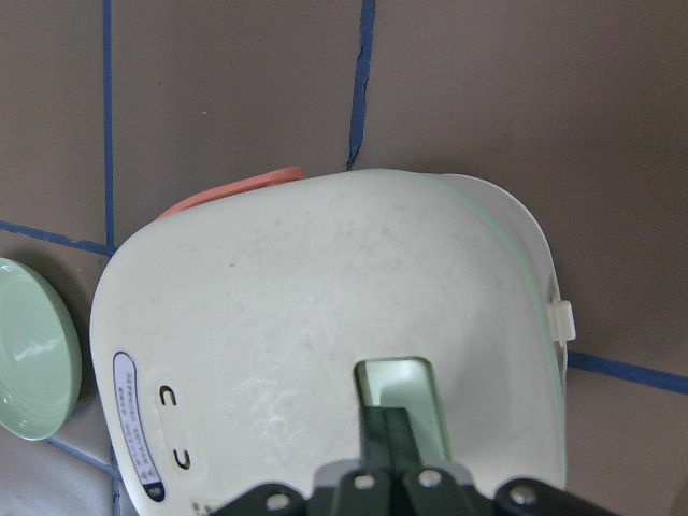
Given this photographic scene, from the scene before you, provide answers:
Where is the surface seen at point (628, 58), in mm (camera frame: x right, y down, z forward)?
(152, -108, 268)

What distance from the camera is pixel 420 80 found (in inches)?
12.55

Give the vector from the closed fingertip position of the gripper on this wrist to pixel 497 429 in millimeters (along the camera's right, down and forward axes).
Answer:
(32, -8, -17)

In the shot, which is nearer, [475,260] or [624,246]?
[475,260]

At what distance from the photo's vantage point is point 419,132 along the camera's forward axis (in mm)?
324

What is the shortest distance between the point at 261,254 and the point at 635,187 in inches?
8.73

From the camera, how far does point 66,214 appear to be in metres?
0.492

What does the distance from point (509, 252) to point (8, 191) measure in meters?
0.559

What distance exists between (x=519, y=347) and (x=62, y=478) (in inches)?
24.04

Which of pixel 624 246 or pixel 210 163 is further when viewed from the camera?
pixel 210 163

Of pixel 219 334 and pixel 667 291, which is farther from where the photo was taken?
pixel 667 291

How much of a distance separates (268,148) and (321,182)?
0.219 meters

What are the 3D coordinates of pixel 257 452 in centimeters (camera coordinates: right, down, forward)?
(-3.1, 6.8, 17.5)

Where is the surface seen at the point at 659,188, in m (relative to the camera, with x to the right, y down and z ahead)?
(0.171, -0.038, 0.271)

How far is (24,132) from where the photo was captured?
500 millimetres

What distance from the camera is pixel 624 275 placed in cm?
28.6

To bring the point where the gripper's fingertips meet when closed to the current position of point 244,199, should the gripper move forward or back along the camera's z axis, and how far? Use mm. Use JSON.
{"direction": "forward", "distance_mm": 21}

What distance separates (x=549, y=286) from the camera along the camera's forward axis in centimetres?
23.4

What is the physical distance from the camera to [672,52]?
259 mm

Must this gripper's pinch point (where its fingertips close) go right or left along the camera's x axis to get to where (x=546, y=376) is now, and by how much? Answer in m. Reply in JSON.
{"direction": "right", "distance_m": 0.048}

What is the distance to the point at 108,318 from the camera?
0.201 metres

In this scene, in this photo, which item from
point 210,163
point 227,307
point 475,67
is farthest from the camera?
point 210,163

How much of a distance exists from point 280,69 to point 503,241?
0.264 meters

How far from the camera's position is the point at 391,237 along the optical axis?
0.148m

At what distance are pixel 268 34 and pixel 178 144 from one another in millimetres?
118

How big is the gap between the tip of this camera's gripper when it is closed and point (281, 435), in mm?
35

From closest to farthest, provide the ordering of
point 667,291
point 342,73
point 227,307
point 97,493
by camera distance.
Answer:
point 227,307, point 667,291, point 342,73, point 97,493
